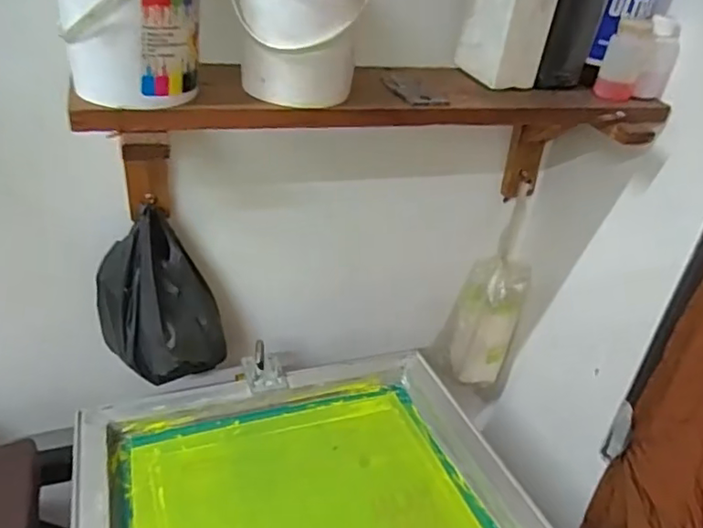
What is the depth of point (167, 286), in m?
0.723
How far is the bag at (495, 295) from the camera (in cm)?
100.5
